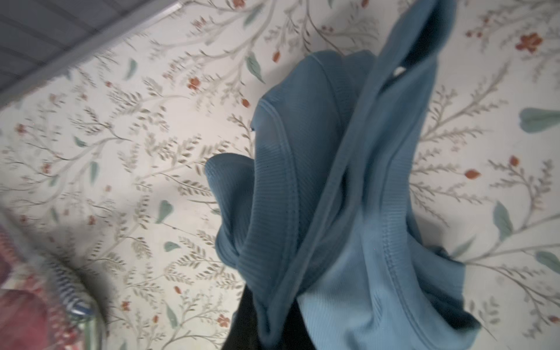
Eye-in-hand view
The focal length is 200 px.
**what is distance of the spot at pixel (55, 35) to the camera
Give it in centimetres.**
around 25.5 cm

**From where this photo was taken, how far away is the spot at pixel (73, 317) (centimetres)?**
around 22.4 cm

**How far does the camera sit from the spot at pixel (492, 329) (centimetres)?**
around 15.6 cm

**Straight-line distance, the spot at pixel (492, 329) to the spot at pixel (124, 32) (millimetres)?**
around 454 mm

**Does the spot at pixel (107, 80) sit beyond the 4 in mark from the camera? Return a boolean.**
true

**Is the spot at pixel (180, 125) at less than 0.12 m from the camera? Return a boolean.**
false

